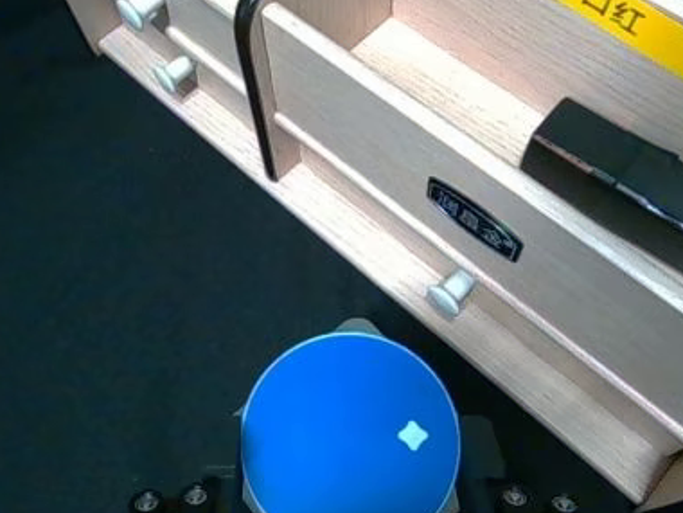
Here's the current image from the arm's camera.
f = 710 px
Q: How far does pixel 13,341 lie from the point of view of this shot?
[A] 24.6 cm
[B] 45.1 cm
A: A
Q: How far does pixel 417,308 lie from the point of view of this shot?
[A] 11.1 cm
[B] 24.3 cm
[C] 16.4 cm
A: B
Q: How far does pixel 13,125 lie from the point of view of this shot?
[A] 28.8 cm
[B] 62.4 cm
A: A
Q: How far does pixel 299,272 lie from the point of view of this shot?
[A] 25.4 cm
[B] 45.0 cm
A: A
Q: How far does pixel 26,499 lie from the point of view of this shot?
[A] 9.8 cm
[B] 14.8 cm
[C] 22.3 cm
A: C
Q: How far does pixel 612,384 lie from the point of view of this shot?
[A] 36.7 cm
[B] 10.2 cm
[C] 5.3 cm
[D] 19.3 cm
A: D
